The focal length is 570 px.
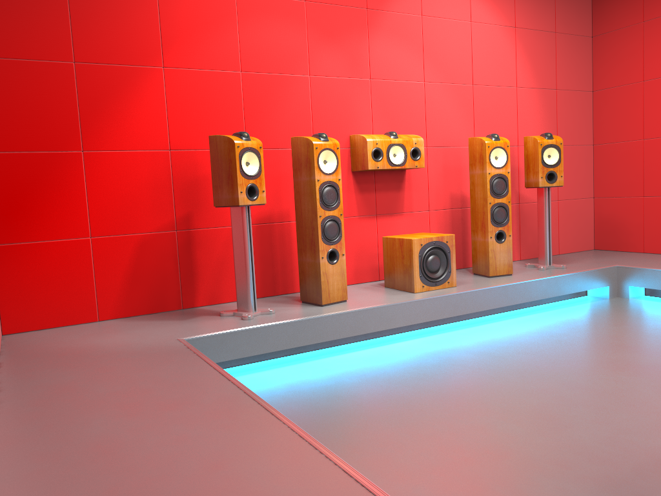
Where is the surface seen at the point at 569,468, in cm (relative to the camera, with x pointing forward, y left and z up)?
(187, -78, -72)

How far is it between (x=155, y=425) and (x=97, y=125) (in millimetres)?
2167

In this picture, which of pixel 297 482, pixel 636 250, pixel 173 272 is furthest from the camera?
pixel 636 250

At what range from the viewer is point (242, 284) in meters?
3.33

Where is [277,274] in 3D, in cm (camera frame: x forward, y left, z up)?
(394, 36, -18)

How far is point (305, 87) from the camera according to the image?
3957 millimetres

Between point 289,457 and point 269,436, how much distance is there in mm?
156

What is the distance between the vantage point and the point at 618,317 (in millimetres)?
3845

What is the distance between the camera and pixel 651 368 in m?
2.79

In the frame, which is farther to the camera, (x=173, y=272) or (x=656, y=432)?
(x=173, y=272)

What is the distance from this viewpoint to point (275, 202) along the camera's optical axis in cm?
390

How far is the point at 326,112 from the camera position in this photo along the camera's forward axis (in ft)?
13.3

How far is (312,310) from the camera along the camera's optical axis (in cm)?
339

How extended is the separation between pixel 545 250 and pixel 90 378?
3499 mm

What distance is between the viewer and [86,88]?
130 inches

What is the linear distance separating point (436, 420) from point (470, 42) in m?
3.39

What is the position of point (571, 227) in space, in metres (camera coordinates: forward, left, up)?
(5.36, -2.26, 0.19)

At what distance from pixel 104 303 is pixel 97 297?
51 mm

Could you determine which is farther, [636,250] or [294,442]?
[636,250]

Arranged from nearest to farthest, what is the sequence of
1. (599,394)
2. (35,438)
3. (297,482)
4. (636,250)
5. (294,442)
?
1. (297,482)
2. (294,442)
3. (35,438)
4. (599,394)
5. (636,250)

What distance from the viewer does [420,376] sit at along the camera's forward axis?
2864 millimetres

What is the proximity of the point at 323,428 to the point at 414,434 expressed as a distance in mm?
364

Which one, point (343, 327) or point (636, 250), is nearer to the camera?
point (343, 327)
